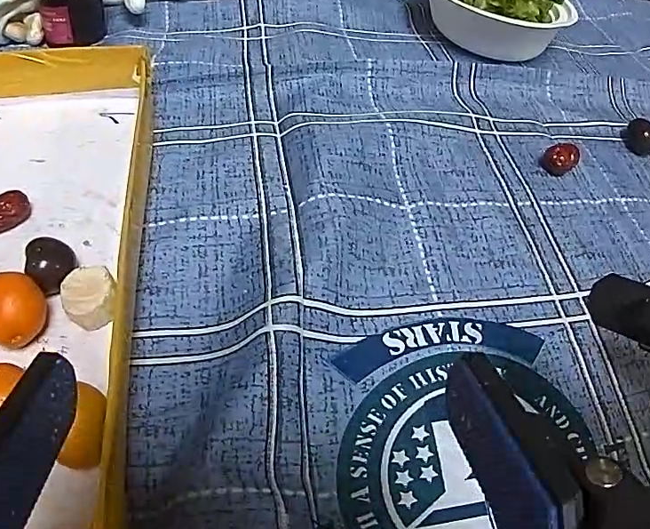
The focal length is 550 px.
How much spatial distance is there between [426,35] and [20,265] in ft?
1.23

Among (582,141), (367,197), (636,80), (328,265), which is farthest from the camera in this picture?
(636,80)

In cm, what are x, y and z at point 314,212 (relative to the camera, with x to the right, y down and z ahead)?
(-0.5, -2.7, 28.9)

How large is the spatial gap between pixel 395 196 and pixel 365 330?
0.09 meters

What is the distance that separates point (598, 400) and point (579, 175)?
0.17 metres

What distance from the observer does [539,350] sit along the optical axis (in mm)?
251

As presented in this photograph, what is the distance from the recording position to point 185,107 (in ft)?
1.15

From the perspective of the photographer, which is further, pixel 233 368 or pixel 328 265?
pixel 328 265

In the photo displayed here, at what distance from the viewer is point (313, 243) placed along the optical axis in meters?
0.27

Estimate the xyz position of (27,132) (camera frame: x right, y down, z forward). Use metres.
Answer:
(-0.195, -0.084, 0.313)

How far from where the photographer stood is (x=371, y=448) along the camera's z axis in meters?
0.21

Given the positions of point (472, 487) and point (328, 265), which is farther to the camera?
point (328, 265)

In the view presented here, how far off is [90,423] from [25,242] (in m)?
0.13

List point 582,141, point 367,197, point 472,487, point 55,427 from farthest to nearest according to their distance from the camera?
1. point 582,141
2. point 367,197
3. point 472,487
4. point 55,427

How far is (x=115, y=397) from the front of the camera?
0.581ft

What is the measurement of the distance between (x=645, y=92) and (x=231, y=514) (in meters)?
0.47

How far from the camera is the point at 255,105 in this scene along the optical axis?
356 mm

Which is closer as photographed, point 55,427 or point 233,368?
point 55,427

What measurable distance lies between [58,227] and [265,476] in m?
0.17

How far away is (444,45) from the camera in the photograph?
436 mm

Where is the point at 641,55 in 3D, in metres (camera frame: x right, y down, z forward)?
(0.340, -0.206, 0.475)

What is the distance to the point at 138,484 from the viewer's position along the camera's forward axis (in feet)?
0.63

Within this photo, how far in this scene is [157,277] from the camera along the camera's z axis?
10.21 inches
